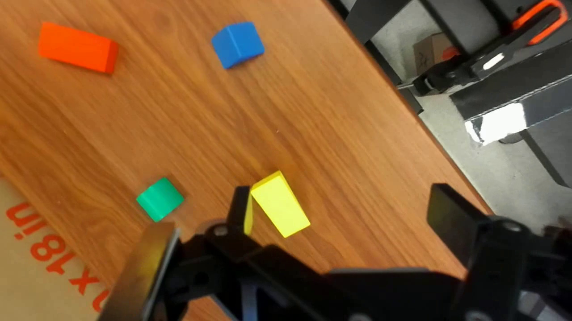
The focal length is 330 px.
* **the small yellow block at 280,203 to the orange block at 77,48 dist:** 9 inches
